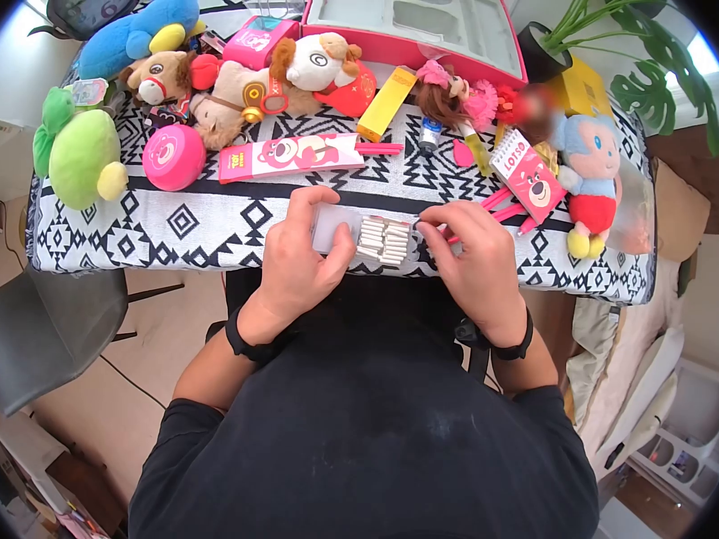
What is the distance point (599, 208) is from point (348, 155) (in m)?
0.39

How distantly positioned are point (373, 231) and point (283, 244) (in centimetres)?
11.9

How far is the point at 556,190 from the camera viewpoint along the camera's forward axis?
1.096ft

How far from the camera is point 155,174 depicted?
23.7 centimetres

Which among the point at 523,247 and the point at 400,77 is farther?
the point at 523,247

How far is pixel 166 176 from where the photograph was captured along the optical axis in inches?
9.66

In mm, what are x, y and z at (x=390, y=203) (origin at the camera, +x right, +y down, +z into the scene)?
(39, -82, 336)

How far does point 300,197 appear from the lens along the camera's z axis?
23.9 cm

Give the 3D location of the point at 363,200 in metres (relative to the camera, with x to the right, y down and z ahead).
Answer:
(0.005, -0.084, 0.331)

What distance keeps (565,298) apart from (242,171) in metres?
1.12

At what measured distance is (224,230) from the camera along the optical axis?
30.7 cm

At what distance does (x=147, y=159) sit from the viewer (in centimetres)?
23.0

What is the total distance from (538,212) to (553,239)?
73 mm

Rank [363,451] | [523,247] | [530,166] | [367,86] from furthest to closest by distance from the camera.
1. [523,247]
2. [530,166]
3. [367,86]
4. [363,451]

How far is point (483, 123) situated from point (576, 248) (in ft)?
0.84

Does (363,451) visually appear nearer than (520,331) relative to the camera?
Yes

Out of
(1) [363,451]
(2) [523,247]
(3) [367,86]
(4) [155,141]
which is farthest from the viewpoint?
(2) [523,247]

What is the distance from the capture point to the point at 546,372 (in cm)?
32.2

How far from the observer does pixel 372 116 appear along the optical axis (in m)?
0.30

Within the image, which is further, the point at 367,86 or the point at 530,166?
the point at 530,166

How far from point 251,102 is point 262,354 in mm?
307

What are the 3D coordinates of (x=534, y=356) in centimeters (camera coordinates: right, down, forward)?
(23.7, 11.6, 30.6)

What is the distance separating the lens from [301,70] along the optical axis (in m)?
0.23
